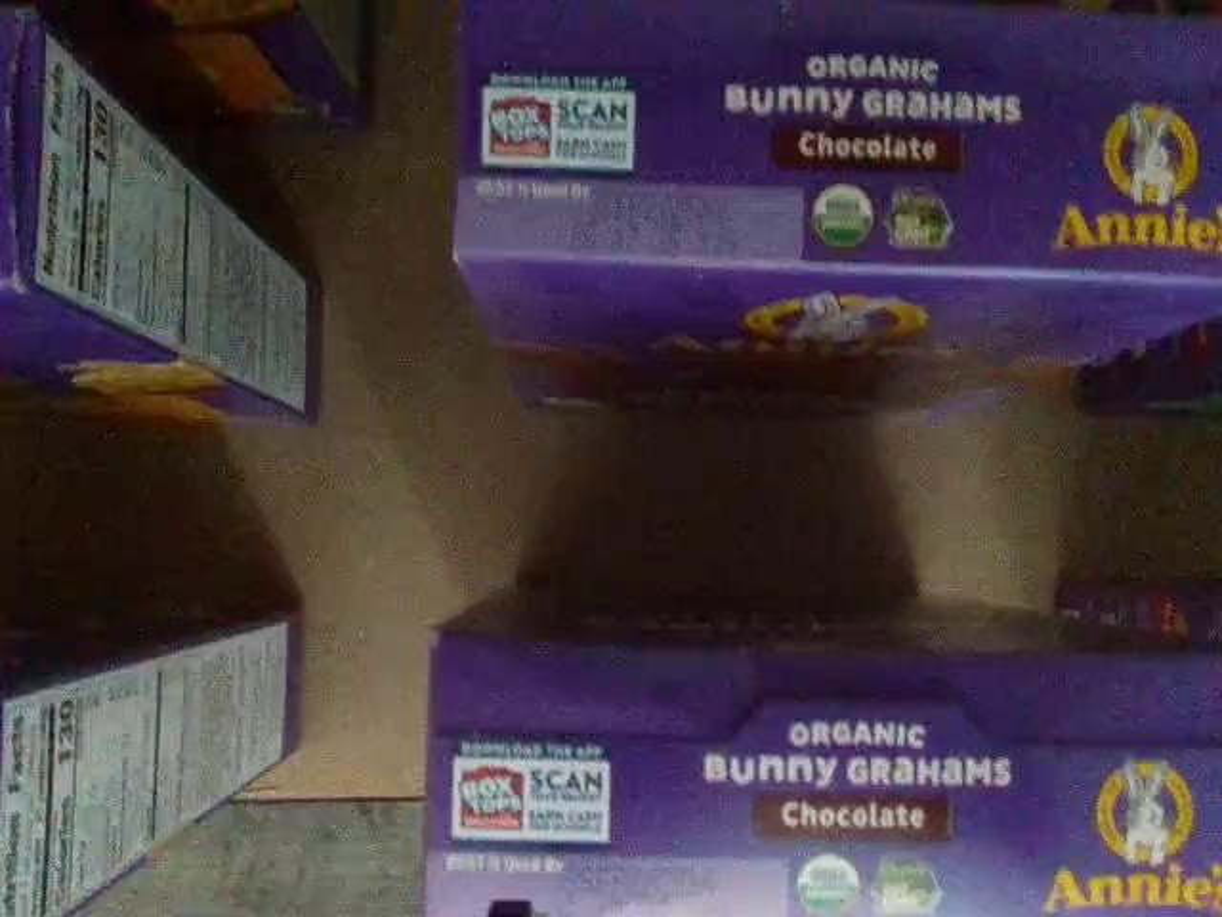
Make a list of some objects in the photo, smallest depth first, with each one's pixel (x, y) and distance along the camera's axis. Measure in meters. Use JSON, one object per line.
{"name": "purple cracker box", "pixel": [965, 765], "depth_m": 0.180}
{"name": "purple cracker box", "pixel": [850, 203], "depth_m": 0.188}
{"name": "purple cracker box", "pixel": [128, 283], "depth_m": 0.226}
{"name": "purple cracker box", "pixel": [119, 732], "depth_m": 0.231}

